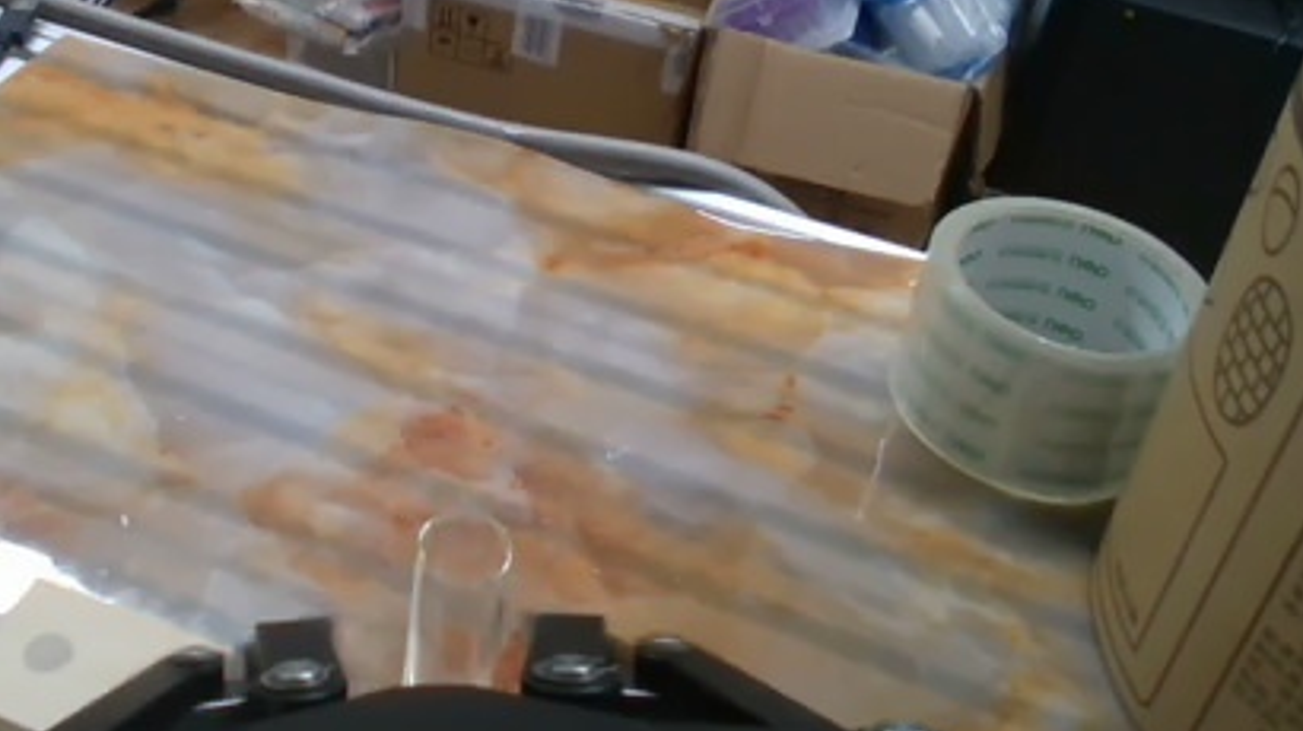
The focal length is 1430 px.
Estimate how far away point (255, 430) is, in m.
0.487
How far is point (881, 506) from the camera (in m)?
0.481
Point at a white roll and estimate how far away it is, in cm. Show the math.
Pixel: (1056, 300)
Endpoints: (981, 477), (1090, 209)
Size in the image = sqrt((1090 - 981)^2 + (477 - 209)^2) = 289 px
Physical size: about 10.8 cm
Depth = focal length * physical size / size in the image = 1430 * 10.8 / 289 = 53.4 cm
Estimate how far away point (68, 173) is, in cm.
59.7
